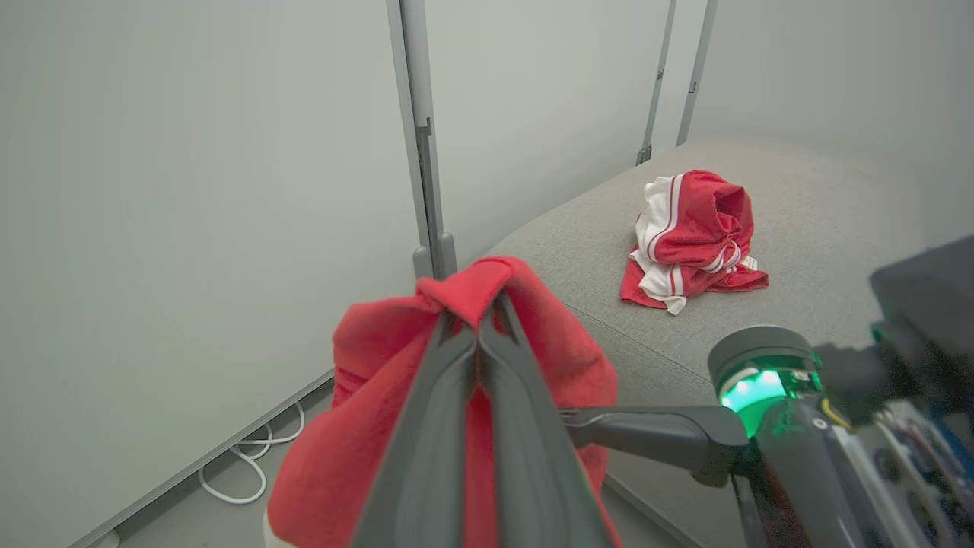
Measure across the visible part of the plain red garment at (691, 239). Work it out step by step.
Actual size ≈ 16.9 cm
Edges: (630, 254), (753, 225)
Size in pixels = √((753 − 630)² + (254 − 225)²) = 126 px
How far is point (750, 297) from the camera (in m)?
0.45
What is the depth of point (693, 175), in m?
0.46
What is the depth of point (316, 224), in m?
0.62
